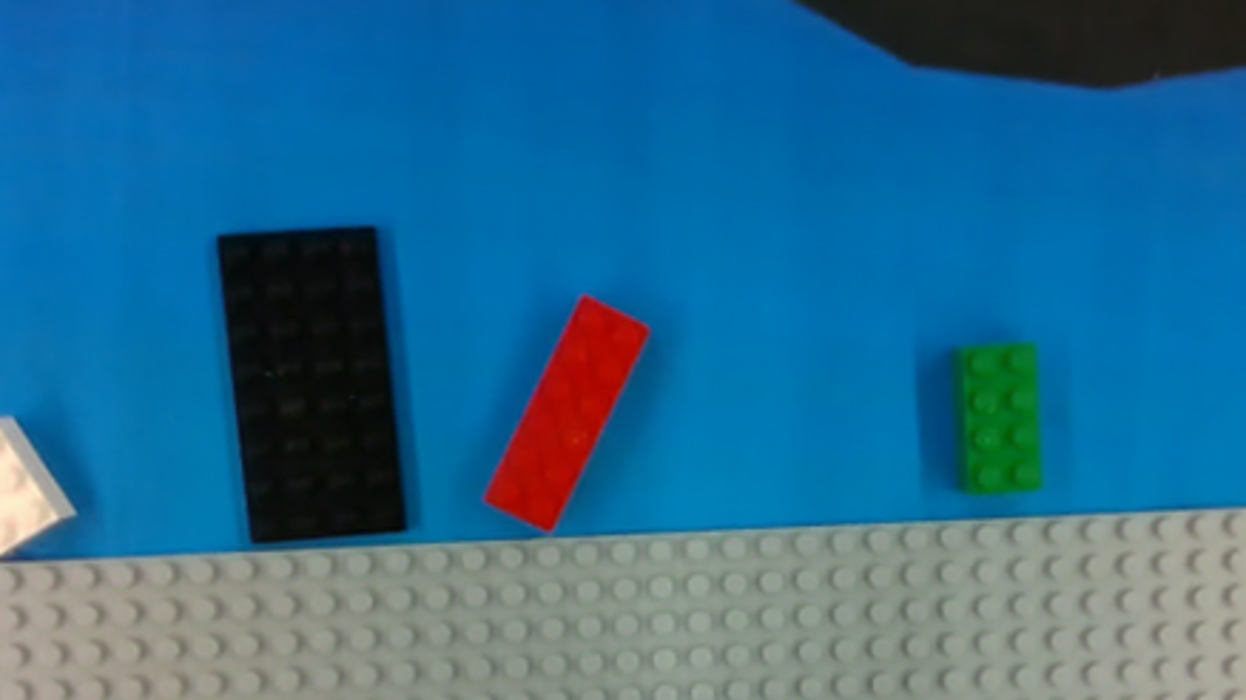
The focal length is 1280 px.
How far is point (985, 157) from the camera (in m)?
0.28
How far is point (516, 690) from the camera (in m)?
0.28
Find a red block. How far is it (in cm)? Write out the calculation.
Pixel: (607, 337)
Endpoints: (517, 515), (616, 313)
Size in pixels = sqrt((616 - 517)**2 + (515 - 313)**2) = 225 px
Real size ~ 4.7 cm
Depth = focal length * real size / size in pixels = 1280 * 4.7 / 225 = 26.7 cm
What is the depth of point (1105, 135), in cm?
27.9
